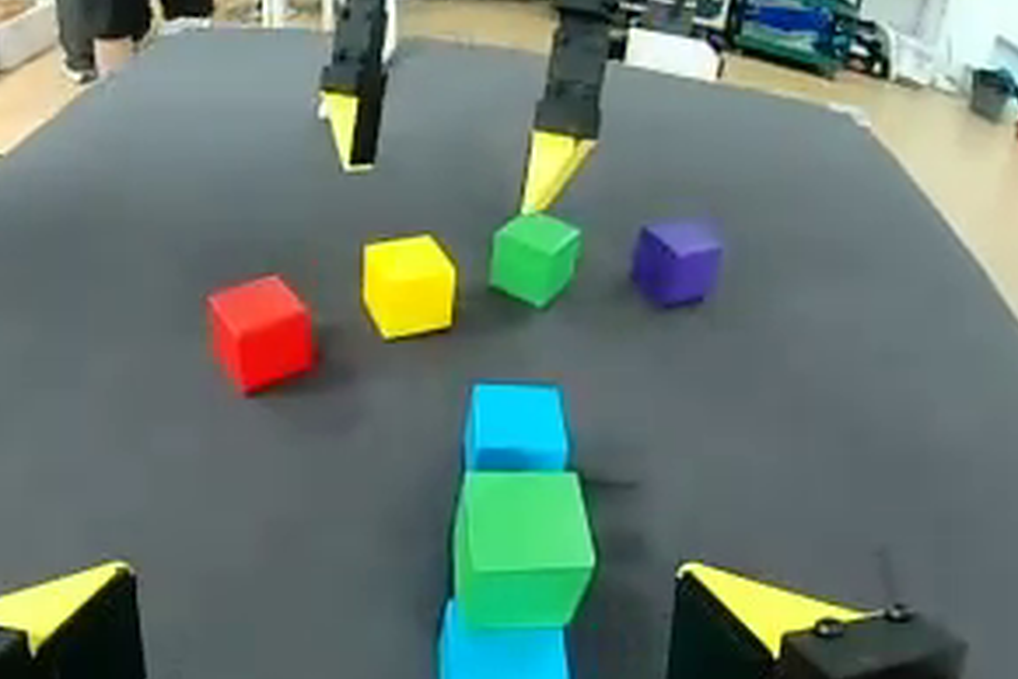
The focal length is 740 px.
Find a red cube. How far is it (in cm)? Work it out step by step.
Position in the image: (264, 334)
Edge pixels: (245, 287), (280, 378)
Size in the image = √((280 - 245)² + (378 - 287)²) = 97 px
Real size ≈ 3.8 cm
Depth = focal length · real size / size in the image = 740 · 3.8 / 97 = 29.0 cm
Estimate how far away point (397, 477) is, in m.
0.26
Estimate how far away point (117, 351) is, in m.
0.30
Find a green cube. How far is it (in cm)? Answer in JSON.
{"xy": [522, 519], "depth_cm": 17.3}
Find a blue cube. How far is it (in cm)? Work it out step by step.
Position in the image: (515, 432)
Edge pixels: (467, 428), (564, 428)
Size in the image = 564 - 467 = 97 px
Real size ≈ 3.2 cm
Depth = focal length · real size / size in the image = 740 · 3.2 / 97 = 24.4 cm
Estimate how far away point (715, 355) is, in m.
0.32
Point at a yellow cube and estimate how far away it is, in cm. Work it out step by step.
Position in the image: (404, 274)
Edge pixels: (409, 239), (409, 334)
Size in the image = 334 - 239 = 95 px
Real size ≈ 4.0 cm
Depth = focal length · real size / size in the image = 740 · 4.0 / 95 = 31.2 cm
